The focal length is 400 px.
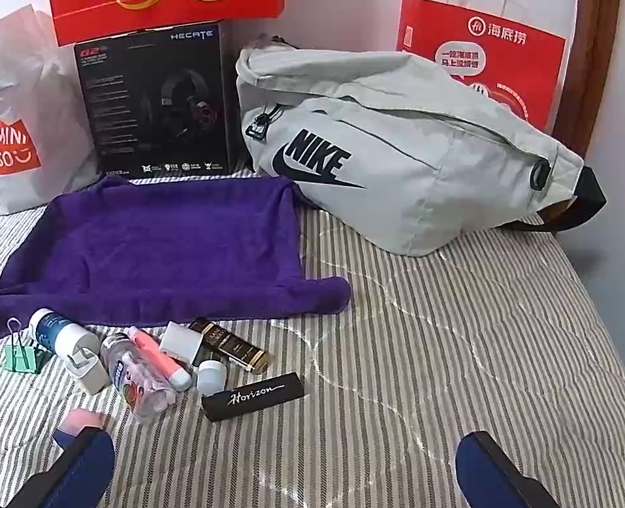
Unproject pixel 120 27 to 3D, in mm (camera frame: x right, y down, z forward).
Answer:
(-245, -317, 434)

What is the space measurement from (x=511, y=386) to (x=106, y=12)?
2.104 feet

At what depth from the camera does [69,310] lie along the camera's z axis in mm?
343

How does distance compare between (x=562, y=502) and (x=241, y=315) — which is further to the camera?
(x=241, y=315)

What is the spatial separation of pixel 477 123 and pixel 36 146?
54.8 centimetres

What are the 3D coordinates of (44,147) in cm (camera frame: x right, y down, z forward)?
(-37.4, -16.9, 46.9)

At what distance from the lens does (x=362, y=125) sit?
1.395ft

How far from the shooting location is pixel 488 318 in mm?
385

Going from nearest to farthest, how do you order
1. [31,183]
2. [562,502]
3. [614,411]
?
[562,502], [614,411], [31,183]

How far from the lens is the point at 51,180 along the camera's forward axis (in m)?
0.51

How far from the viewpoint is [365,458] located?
267 millimetres

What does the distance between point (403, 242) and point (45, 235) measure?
1.468ft

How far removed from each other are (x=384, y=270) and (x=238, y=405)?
8.75 inches

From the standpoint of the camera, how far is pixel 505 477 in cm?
7.6

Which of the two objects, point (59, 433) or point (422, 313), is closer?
point (59, 433)

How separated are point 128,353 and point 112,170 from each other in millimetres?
394

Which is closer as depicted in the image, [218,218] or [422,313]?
[422,313]

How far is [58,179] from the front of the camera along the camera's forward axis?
522 mm

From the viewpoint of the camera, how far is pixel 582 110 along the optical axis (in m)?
0.56

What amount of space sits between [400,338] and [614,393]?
24.8cm

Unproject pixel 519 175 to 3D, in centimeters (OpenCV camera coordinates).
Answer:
(21.5, -8.8, 37.6)

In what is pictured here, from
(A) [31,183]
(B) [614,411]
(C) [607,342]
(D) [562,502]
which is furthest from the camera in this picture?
(A) [31,183]

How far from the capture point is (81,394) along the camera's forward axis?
0.29 m
